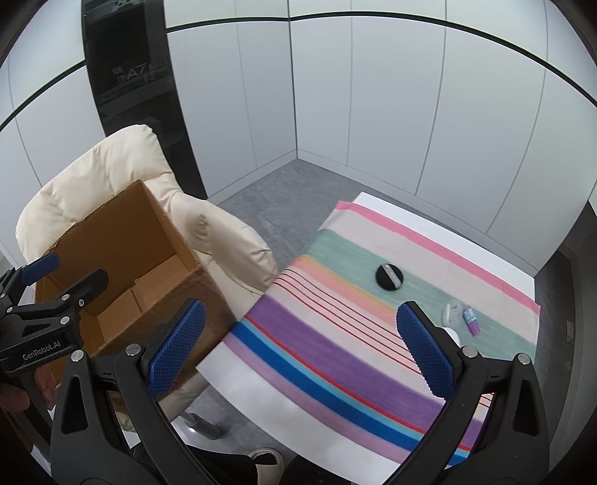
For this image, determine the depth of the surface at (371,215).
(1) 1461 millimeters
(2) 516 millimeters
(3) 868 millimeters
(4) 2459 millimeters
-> (2) 516 millimeters
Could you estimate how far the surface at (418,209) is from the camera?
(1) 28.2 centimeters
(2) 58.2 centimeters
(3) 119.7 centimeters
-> (3) 119.7 centimeters
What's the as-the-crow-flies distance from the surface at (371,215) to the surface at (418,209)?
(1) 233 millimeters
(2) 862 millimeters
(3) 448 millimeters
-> (2) 862 millimeters
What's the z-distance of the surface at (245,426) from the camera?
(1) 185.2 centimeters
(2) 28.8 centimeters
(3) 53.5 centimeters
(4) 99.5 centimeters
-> (3) 53.5 centimeters
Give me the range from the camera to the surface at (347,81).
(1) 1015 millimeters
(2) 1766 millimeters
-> (1) 1015 millimeters
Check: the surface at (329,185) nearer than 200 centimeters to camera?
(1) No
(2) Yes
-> (2) Yes
